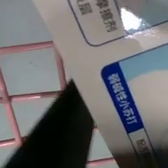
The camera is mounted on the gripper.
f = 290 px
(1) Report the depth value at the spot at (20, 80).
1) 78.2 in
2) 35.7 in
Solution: 2
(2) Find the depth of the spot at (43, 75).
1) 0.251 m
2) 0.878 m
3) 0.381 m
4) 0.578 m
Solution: 2
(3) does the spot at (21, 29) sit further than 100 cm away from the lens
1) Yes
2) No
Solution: 2
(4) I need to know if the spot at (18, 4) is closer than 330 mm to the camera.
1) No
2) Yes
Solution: 1
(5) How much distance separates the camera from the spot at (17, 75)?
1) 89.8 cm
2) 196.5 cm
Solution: 1
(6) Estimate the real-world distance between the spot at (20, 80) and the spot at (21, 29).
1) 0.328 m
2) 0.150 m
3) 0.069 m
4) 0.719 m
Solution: 2
